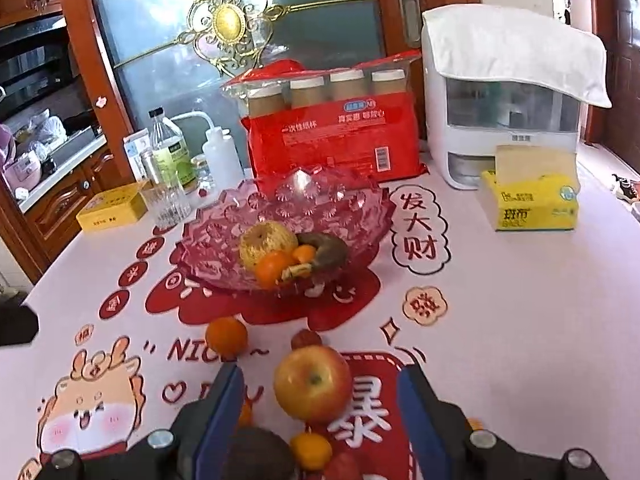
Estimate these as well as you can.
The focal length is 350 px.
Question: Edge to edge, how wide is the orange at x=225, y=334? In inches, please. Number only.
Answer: 1.8

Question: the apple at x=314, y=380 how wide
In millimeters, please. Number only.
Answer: 63

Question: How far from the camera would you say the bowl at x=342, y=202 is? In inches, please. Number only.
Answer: 19.1

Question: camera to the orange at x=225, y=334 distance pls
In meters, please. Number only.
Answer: 0.340

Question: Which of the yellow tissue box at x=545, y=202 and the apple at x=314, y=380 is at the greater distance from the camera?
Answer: yellow tissue box

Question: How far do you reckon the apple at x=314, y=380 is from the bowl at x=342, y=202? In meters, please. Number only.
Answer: 0.289

